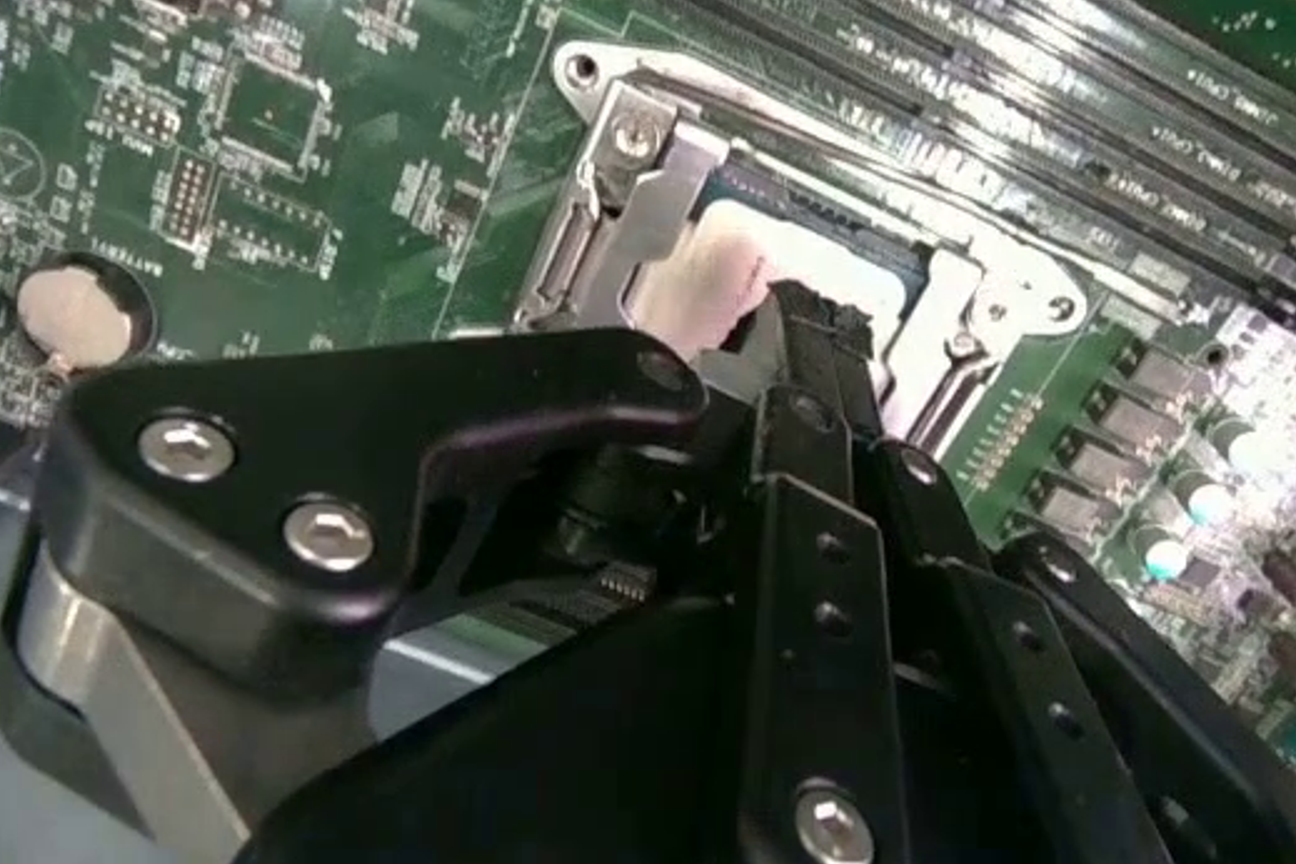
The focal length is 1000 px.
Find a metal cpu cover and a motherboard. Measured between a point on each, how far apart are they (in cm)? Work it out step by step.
Metal cpu cover: pixel (677, 220), depth ~ 16.7 cm
Motherboard: pixel (1139, 108), depth ~ 16.4 cm
Offset across the image ~ 7.9 cm
Depth offset = 16.7 - 16.4 = 0.3 cm
Straight-line distance = sqrt(offset across the image**2 + depth offset**2) = sqrt(7.9**2 + 0.3**2) = 7.9 cm
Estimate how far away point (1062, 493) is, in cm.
18.9
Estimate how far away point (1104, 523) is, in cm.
19.9
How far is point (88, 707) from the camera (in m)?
0.072
